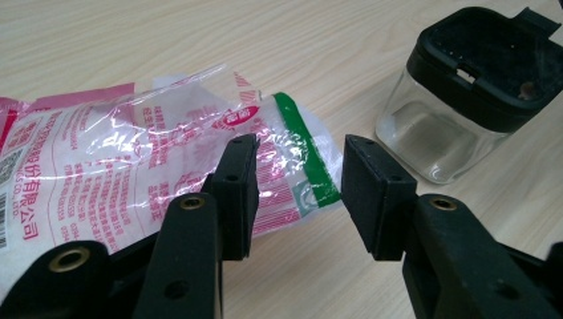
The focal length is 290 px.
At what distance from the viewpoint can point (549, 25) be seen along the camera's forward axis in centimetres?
17.7

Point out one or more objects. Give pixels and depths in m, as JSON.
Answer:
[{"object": "snack bag", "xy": [133, 153], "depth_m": 0.165}]

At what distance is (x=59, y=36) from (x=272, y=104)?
0.25m

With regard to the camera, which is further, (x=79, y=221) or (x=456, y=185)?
(x=456, y=185)

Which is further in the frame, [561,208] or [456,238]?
[561,208]

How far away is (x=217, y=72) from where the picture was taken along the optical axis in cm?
17.3

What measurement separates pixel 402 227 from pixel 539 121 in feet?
0.89

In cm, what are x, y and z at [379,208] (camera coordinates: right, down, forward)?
(2.7, 1.4, 8.1)

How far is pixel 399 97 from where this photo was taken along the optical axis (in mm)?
193

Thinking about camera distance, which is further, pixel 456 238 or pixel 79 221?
pixel 79 221

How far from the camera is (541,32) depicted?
175mm

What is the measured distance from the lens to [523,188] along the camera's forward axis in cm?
21.7

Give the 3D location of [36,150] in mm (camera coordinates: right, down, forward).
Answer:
(-137, -5, 160)

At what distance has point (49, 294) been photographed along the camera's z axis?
0.05 metres

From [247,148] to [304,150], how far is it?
63mm

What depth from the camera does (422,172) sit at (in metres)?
0.21

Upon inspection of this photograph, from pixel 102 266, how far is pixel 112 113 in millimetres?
134

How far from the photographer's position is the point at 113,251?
14.2cm
